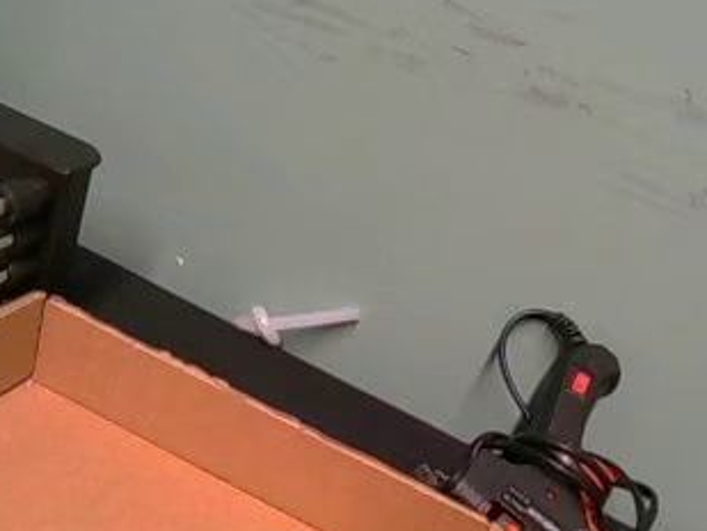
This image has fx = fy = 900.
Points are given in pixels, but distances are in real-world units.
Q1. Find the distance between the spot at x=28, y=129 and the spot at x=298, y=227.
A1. 12.8 cm.

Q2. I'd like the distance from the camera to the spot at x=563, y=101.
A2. 37.5 cm.

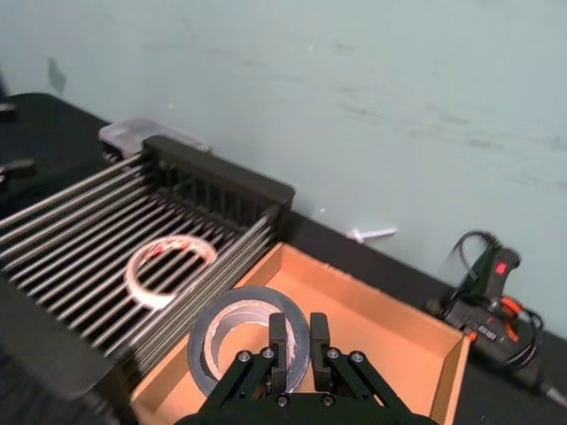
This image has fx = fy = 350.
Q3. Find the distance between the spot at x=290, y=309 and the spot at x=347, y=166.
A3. 27.1 cm.

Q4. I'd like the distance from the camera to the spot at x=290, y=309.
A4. 18.5 cm.

